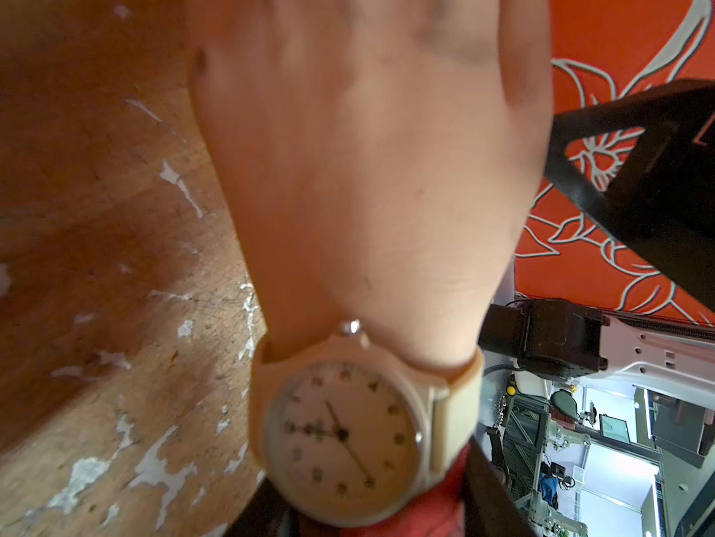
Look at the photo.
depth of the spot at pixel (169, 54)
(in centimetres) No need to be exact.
11 cm
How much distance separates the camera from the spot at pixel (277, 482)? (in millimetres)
66 mm
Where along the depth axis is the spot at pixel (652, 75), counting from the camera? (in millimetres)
402 mm
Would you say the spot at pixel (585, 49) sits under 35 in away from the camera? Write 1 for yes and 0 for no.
1
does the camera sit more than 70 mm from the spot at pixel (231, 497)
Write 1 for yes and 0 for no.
1
